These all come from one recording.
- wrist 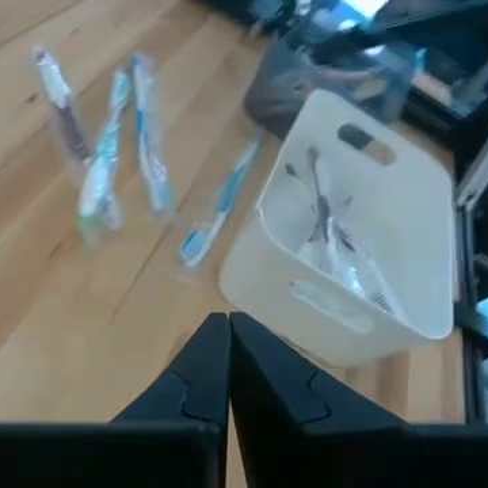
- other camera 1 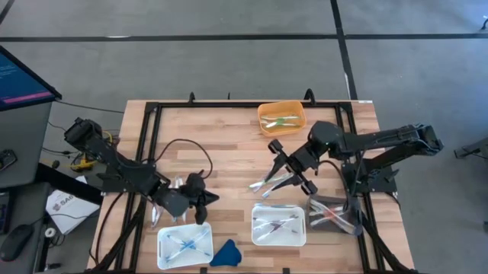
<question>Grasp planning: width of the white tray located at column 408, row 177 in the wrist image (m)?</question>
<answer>0.163 meters</answer>
